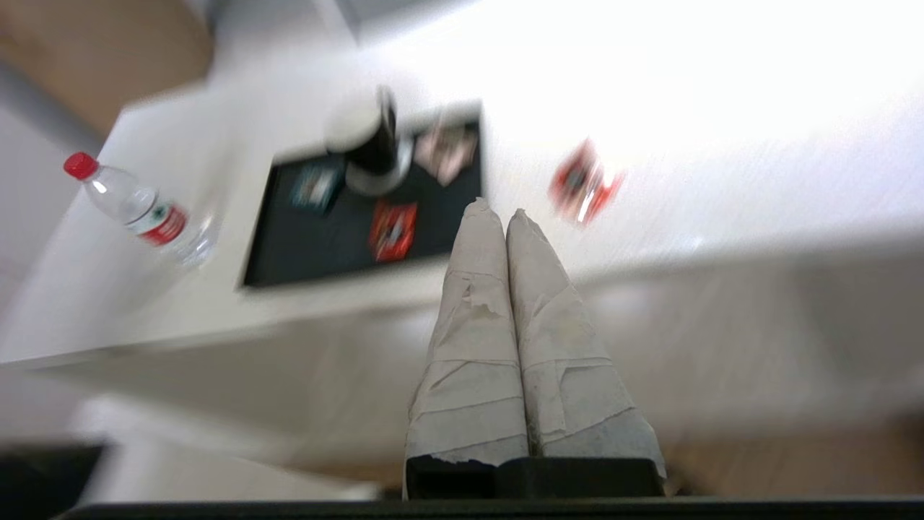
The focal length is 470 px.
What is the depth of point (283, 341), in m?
0.616
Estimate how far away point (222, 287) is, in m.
0.657
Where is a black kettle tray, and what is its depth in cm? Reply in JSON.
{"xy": [309, 246], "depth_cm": 65.4}
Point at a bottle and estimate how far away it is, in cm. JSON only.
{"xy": [130, 201], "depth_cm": 59.6}
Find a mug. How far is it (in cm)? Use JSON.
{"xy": [361, 125], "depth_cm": 60.8}
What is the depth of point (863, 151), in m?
0.513
